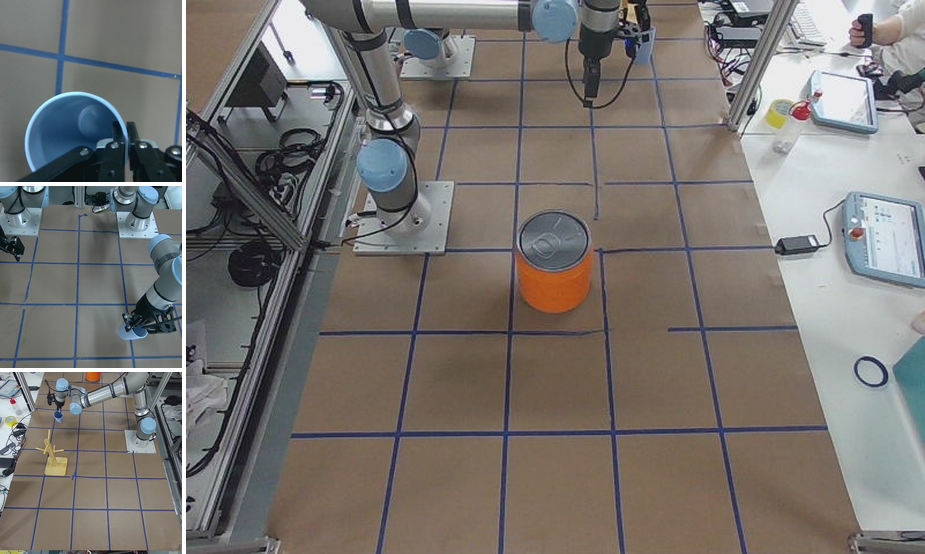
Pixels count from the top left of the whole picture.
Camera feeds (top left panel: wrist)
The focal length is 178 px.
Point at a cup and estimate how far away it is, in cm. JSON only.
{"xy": [63, 129], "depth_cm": 20.8}
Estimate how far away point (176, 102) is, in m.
0.377
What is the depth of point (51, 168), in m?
0.094
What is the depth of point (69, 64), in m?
0.283
